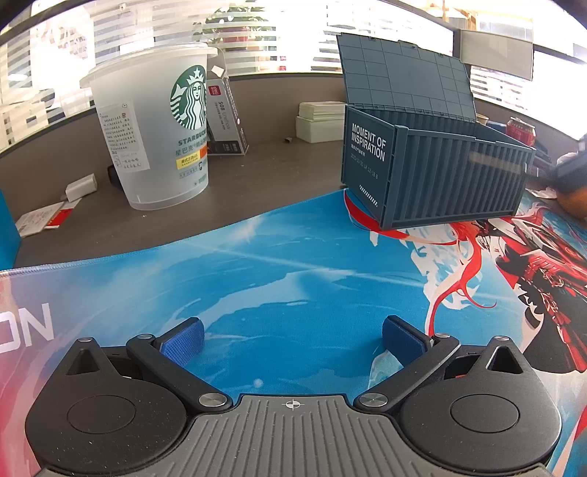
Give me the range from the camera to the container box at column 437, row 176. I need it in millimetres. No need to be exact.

Approximately 216 millimeters

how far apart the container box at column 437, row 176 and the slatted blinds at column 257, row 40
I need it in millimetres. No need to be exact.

Approximately 391 millimeters

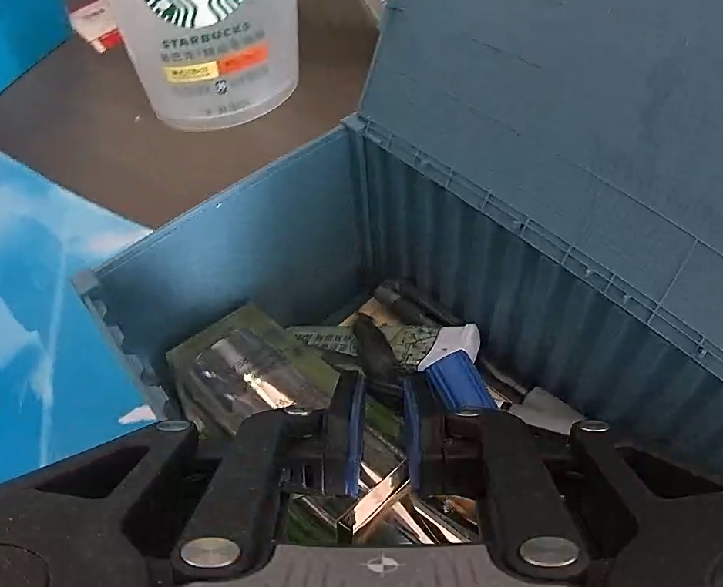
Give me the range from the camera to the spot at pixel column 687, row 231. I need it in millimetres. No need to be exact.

Approximately 123 millimeters

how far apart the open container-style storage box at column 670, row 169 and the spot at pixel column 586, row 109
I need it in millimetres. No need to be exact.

Approximately 27 millimeters

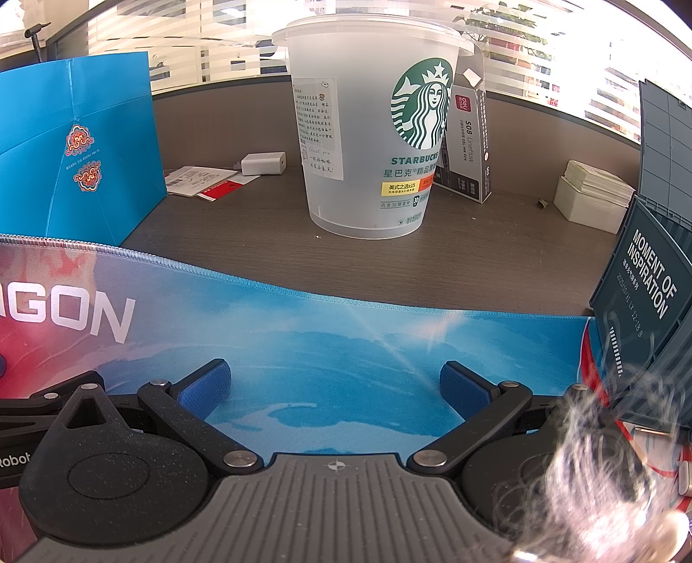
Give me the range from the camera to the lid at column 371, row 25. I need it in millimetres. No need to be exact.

Approximately 148 millimeters

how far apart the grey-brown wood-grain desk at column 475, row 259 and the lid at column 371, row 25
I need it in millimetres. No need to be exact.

Approximately 188 millimeters

